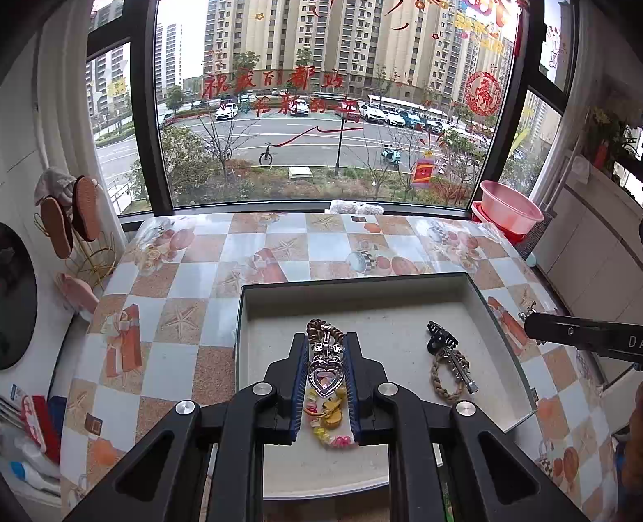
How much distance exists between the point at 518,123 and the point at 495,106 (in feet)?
0.544

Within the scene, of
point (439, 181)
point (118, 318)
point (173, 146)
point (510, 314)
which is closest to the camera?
point (118, 318)

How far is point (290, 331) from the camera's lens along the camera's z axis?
10.28 inches

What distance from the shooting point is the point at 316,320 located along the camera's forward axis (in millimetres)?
259

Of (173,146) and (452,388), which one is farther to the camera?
(173,146)

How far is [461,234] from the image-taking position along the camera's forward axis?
435mm

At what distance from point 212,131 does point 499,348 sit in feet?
3.820

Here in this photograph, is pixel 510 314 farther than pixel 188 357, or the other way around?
pixel 510 314

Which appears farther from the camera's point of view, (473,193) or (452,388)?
(473,193)

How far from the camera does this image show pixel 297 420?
0.232ft

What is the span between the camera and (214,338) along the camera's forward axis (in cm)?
24.8

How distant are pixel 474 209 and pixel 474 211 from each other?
0.60 inches

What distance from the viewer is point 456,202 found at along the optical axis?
4.330 feet

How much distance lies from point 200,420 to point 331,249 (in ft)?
1.059

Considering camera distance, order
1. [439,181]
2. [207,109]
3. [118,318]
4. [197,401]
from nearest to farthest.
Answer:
[197,401] → [118,318] → [207,109] → [439,181]

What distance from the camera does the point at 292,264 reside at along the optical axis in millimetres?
343

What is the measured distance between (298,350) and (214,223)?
1.183 feet

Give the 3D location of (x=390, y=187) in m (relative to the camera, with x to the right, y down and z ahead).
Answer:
(0.348, -0.379, 1.224)

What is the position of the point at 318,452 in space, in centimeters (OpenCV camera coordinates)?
(-0.4, 16.1, 17.0)

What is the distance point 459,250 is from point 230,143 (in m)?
0.989

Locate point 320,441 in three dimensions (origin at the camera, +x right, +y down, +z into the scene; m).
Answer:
(-0.002, 0.154, 0.177)

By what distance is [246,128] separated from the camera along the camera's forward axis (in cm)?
93.6

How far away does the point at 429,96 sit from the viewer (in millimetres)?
901
